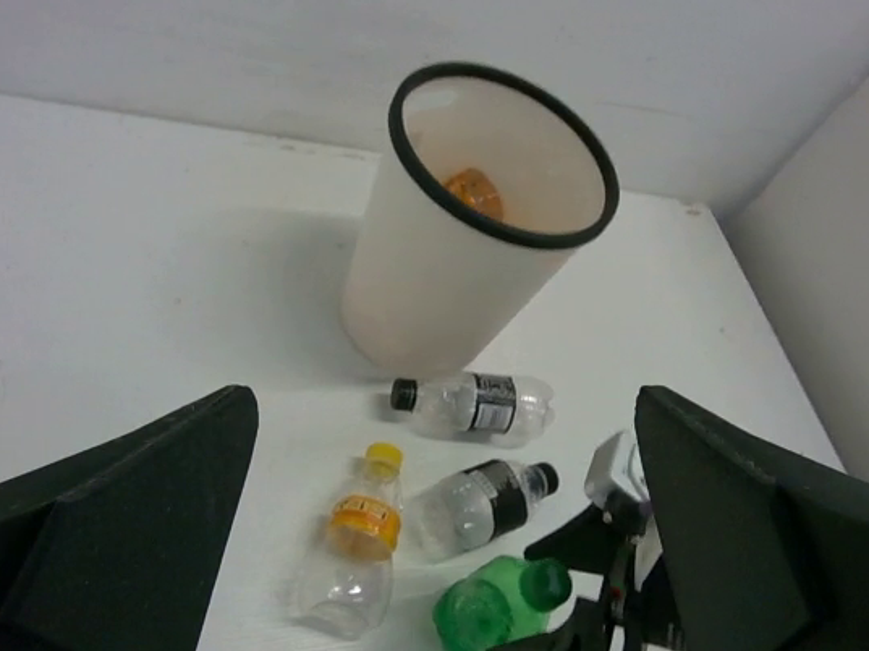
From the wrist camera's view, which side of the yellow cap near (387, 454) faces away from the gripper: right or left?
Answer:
Left
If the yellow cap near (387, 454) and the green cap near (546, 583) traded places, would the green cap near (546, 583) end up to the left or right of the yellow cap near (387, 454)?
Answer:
Left
